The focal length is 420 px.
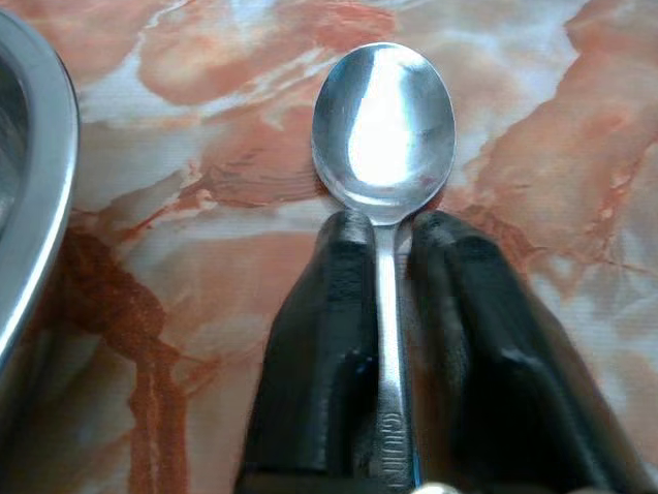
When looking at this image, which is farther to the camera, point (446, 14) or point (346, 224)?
point (446, 14)

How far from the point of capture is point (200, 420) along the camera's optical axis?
86 mm

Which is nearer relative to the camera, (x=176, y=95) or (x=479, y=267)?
(x=479, y=267)

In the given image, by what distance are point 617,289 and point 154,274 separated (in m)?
0.118

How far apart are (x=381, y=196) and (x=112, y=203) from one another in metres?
0.081

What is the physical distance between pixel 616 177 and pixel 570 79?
0.166ft

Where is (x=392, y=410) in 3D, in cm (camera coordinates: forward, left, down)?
(7.5, -1.1, 3.0)

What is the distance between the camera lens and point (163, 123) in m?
0.142

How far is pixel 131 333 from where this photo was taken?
3.78 inches

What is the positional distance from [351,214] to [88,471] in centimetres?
7.7

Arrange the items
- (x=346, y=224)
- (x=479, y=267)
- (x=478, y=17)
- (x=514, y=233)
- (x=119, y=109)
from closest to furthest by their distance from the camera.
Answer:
(x=479, y=267) → (x=346, y=224) → (x=514, y=233) → (x=119, y=109) → (x=478, y=17)

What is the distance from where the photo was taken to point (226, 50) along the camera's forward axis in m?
0.166

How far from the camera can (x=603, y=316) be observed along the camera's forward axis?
0.323 ft

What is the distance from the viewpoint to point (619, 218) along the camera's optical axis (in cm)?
11.2

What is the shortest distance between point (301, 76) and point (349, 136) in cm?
4.0

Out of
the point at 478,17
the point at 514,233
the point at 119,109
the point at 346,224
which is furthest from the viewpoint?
the point at 478,17

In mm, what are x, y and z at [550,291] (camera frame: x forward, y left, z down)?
(103, -56, 11)

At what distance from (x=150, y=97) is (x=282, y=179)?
0.230 feet

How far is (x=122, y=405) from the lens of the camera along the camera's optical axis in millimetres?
89

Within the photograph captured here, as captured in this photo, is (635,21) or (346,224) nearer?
(346,224)

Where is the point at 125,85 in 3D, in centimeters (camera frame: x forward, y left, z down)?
(15.6, 7.8, -6.2)

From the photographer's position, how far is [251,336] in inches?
3.85

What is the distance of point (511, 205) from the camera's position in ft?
0.383
